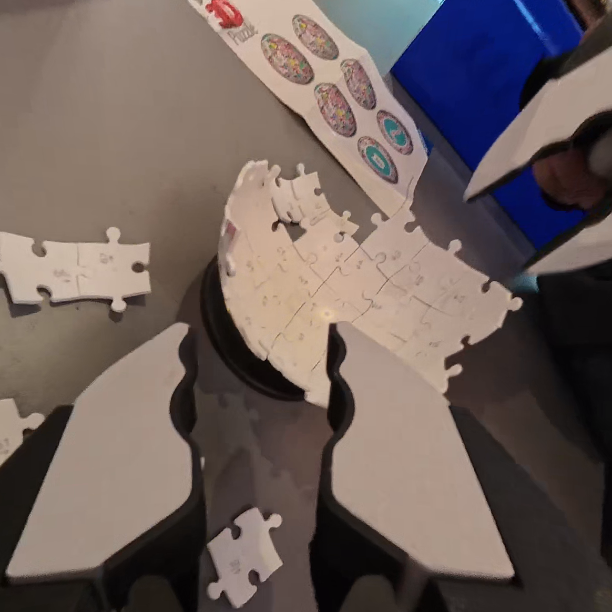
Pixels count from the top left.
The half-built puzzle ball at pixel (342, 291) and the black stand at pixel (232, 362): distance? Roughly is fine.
3 in

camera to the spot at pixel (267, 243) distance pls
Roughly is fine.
8 in

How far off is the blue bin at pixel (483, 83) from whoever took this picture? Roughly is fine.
17 in

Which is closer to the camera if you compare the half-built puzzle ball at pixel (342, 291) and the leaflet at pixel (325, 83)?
The half-built puzzle ball

